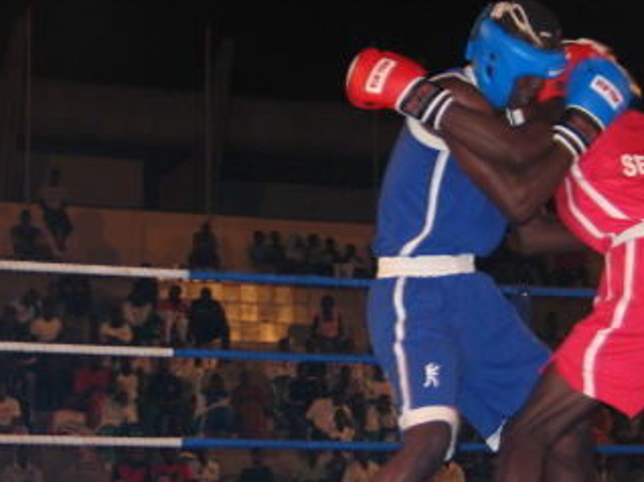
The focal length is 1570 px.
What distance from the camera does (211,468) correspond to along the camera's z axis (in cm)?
1256

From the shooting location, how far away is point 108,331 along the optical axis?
45.4ft

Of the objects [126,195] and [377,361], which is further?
[126,195]

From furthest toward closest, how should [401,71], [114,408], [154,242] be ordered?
1. [154,242]
2. [114,408]
3. [401,71]

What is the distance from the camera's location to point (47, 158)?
61.1 feet

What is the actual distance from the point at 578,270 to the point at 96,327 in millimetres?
5551

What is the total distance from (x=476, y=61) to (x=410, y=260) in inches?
19.9

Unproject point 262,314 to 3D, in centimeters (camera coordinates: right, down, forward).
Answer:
(-64, 79, 1671)

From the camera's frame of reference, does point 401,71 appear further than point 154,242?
No

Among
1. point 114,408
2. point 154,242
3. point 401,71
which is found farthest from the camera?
point 154,242

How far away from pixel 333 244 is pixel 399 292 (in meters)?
12.6

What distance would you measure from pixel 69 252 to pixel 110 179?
126 inches

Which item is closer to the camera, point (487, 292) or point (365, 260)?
point (487, 292)

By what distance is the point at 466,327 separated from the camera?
3.80 metres

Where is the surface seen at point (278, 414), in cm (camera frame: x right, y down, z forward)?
(-37, 148, 1341)

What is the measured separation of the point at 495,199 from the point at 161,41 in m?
14.9

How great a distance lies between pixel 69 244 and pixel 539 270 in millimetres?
5055

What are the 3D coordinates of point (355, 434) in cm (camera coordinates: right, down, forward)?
(28, 163, 1321)

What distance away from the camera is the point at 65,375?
12.7m

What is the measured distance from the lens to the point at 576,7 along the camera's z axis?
55.9 feet

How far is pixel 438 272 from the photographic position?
380 centimetres

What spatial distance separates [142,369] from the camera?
44.2 ft

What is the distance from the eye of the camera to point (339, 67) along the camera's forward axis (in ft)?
62.0
